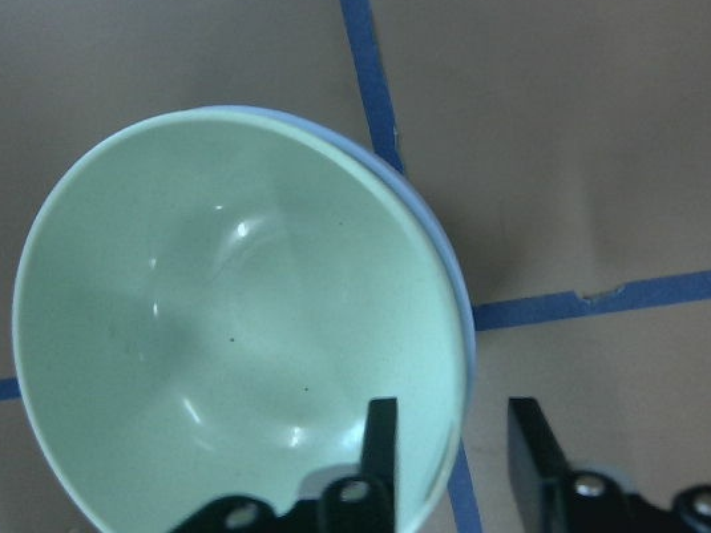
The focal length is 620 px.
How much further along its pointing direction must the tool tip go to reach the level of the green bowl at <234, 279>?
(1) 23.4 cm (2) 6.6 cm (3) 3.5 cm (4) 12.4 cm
(2) 6.6 cm
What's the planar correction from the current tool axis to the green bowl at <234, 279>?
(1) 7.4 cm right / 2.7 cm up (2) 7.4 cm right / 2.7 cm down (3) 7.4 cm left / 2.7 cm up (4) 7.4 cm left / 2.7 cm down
(3) 7.4 cm left / 2.7 cm up
